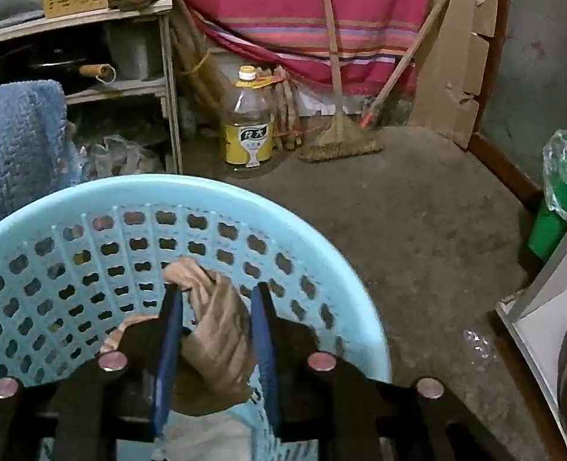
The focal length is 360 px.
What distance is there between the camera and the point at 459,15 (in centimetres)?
117.4

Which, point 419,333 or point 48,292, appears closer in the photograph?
point 48,292

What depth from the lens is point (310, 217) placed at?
3.373 feet

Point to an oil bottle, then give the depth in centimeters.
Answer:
(249, 124), 103.0 centimeters

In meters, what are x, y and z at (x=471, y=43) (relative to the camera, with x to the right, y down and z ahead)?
(0.805, -0.716, 1.196)

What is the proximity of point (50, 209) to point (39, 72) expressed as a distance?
26.83 inches

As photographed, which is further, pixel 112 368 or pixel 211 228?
pixel 211 228

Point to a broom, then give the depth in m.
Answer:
[338,130], 1.261 m

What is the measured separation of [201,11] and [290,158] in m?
0.585

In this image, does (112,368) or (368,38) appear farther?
(368,38)

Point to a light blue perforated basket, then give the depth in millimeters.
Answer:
[72, 236], 229 millimeters

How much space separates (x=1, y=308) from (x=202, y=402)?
0.585 ft

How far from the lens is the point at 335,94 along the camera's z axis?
4.124ft

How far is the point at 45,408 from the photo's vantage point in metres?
0.058

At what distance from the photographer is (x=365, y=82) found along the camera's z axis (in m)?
1.329

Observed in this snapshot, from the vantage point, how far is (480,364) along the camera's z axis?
2.360 feet

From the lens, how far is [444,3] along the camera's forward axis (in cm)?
116.8

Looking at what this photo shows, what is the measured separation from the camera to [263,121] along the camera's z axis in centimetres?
105.0

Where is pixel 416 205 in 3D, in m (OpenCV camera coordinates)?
(0.433, -0.073, 1.120)

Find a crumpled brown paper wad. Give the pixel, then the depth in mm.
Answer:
(220,336), 115 mm

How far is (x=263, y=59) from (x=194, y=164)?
44.6 centimetres
